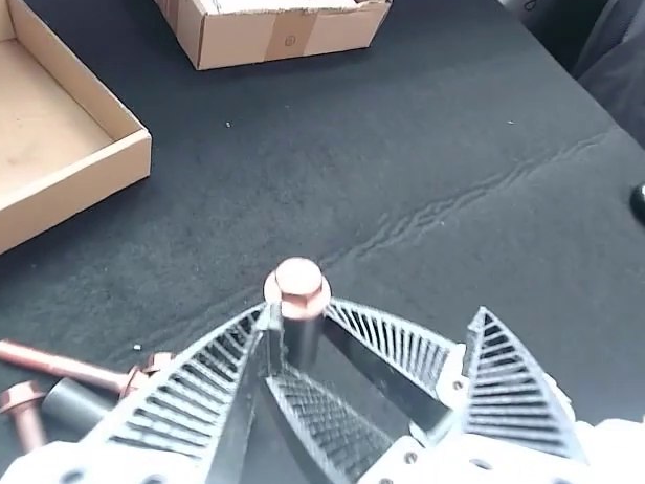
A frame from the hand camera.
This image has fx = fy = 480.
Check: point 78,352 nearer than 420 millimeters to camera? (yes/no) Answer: yes
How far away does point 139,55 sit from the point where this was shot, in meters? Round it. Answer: Somewhere near 0.37 meters.
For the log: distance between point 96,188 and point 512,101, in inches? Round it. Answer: 18 inches
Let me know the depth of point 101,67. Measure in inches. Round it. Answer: Depth: 14 inches.
